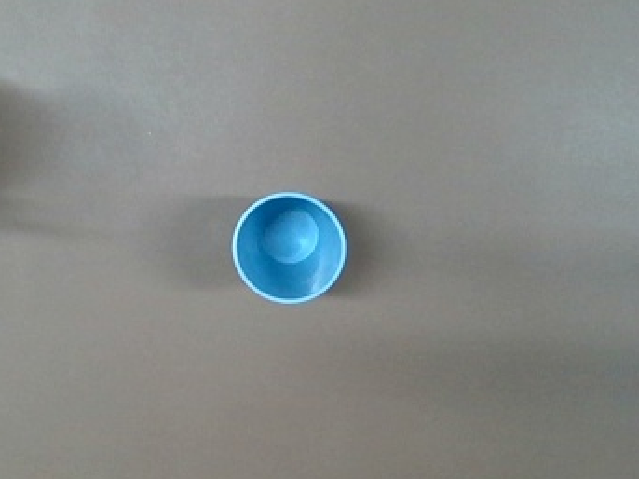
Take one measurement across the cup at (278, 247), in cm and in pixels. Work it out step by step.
Physical size ≈ 8.9 cm
Edges: (233, 247), (345, 247)
Size in pixels = 345 − 233 = 112 px
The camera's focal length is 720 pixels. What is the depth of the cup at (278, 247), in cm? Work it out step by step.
Depth = focal length × physical size ÷ size in pixels = 720 × 8.9 ÷ 112 = 57.2 cm
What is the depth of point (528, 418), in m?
0.620
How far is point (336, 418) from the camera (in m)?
0.632
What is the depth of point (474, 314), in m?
0.612
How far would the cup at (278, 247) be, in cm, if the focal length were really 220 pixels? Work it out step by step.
Depth = focal length × physical size ÷ size in pixels = 220 × 8.9 ÷ 112 = 17.5 cm
